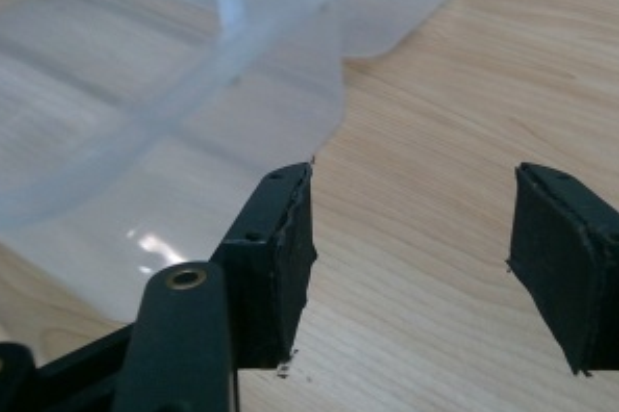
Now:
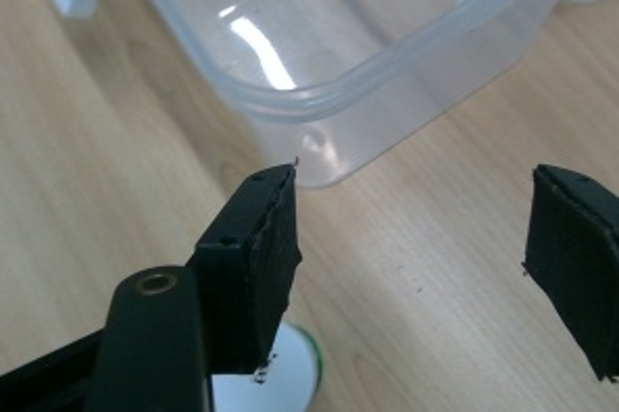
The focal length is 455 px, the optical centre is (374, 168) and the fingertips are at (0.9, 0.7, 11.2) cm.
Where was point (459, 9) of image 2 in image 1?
[202, 60]
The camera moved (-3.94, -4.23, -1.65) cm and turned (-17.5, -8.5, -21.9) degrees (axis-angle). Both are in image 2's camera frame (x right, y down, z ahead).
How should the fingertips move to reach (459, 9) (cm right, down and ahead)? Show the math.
In image 1: (202, 60)
Lens distortion: small
Corrected for the turn = (202, 60) rotated by (17.5, 8.5, 21.9) degrees = (340, -146)
Shift in y = -146 - 9 = -155 px
Pixels from centre = -146 - 168 = -314 px
Depth = (focal length · move down - pixels from centre · move ahead) / shift = (455 · (-4.23) - (-314) · (-1.65)) / (-155) = (-1924.65 - 518.1) / (-155) = -2442.75 / (-155) = 15.8 cm
Right of the camera = (x - centre x) · depth / focal length = (459 - 374) · 15.8 / 455 = 3.0 cm
Down from the camera = (y - centre y) · depth / focal length = (9 - 168) · 15.8 / 455 = -5.5 cm
Offset = (right, down, depth) - fingertips = (3.0, -5.5, 15.8) - (0.9, 0.7, 11.2) = (2.1, -6.2, 4.6) cm
Would the fingertips close on that exact spot? no
